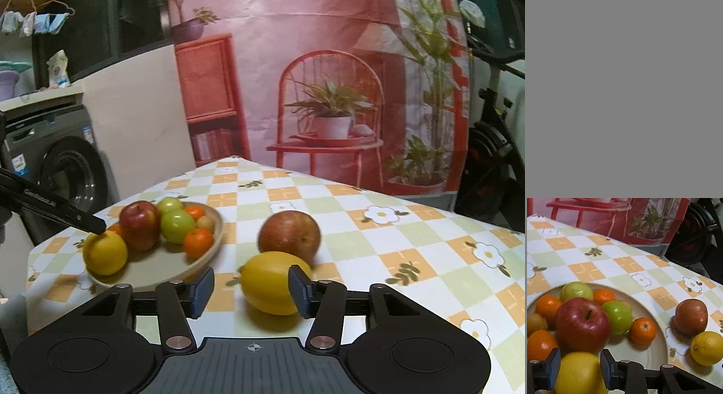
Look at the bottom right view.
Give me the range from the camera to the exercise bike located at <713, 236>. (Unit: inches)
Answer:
Maybe 51.0 inches.
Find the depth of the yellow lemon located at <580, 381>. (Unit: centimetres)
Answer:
Depth: 14.0 centimetres.
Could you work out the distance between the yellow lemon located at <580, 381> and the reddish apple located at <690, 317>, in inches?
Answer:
Looks like 8.3 inches.
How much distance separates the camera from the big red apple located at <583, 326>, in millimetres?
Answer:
The camera is 189 millimetres from the big red apple located at <583, 326>.
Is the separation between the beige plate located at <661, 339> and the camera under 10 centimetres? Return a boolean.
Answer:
false
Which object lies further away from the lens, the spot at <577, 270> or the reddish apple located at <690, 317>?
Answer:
The farther one is the spot at <577, 270>.
